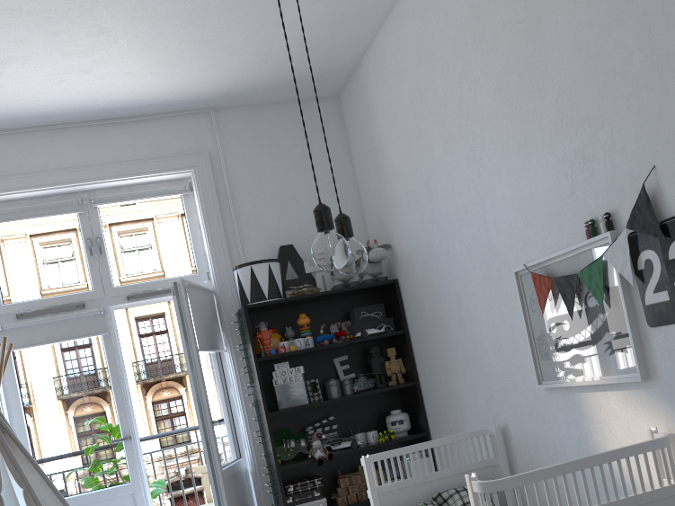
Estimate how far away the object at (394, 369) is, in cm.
472.8
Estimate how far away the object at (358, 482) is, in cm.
470.8
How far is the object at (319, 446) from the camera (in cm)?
442.5
